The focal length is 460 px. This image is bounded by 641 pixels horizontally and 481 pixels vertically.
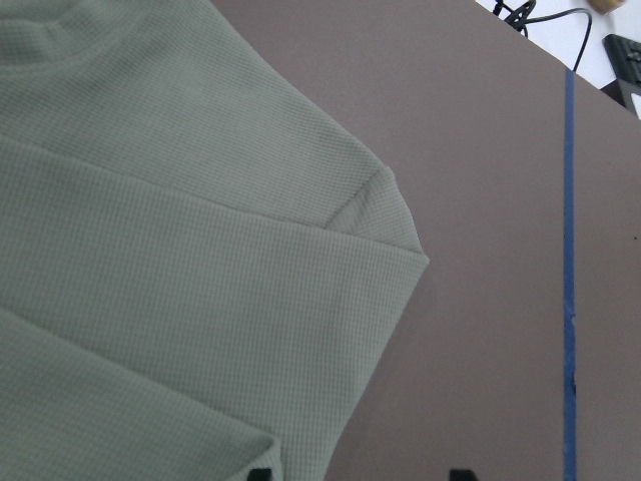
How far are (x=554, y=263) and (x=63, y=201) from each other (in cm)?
29.1

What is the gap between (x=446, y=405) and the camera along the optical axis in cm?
24.6

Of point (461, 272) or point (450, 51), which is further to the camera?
point (450, 51)

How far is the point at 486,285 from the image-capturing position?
282 millimetres

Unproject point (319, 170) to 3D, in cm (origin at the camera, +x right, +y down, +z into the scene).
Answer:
(-0.1, -3.9, 26.3)

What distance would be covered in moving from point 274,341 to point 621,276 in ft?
0.857

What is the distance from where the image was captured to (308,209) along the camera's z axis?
0.826 feet

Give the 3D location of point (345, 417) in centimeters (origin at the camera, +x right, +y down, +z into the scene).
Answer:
(1.1, 8.6, 22.3)

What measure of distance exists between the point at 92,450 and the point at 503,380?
0.691 ft

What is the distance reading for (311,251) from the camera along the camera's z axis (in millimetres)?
244

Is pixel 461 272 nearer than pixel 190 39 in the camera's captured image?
No

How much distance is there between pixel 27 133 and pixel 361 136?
0.174 metres

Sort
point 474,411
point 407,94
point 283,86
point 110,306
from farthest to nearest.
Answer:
point 407,94 > point 283,86 > point 474,411 > point 110,306

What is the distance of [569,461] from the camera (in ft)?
0.865

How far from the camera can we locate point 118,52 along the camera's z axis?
0.239 meters

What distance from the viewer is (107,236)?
208 millimetres

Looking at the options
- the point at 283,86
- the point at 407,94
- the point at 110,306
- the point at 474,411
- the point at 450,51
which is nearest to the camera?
the point at 110,306

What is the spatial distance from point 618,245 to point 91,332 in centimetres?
34.9

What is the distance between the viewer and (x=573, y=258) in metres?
0.318

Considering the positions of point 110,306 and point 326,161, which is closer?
point 110,306

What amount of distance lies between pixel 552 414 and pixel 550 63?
0.276 metres

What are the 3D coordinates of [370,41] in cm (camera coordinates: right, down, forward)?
(3.2, -13.2, 31.0)

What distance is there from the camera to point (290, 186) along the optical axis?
0.828 feet
